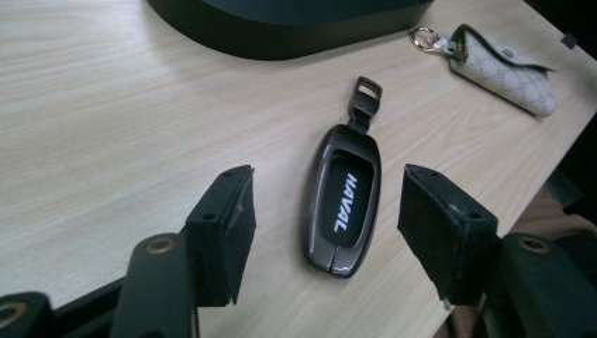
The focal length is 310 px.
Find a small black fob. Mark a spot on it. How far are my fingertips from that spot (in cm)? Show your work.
Where the fingertips would meet: at (324, 189), depth: about 11.4 cm
Small black fob: at (341, 199), depth: about 16.0 cm
Ahead = object depth - fingertip depth = 16.0 - 11.4 = 4.6 cm
Right of the fingertips: about 1.3 cm
Down from the fingertips: about 0.8 cm
Total distance = sqrt(ahead^2 + right^2 + down^2) = sqrt(4.6^2 + 1.3^2 + 0.8^2) = 4.8 cm
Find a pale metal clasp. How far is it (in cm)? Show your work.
Position in the image: (435, 44)
Edges: (412, 31), (450, 55)
Size in the image = sqrt((450 - 412)^2 + (55 - 31)^2) = 45 px
Physical size: about 4.3 cm
Distance = focal length * physical size / size in the image = 310 * 4.3 / 45 = 29.6 cm
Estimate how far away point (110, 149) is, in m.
0.15
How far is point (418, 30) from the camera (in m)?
0.30
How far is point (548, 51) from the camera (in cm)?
40.5
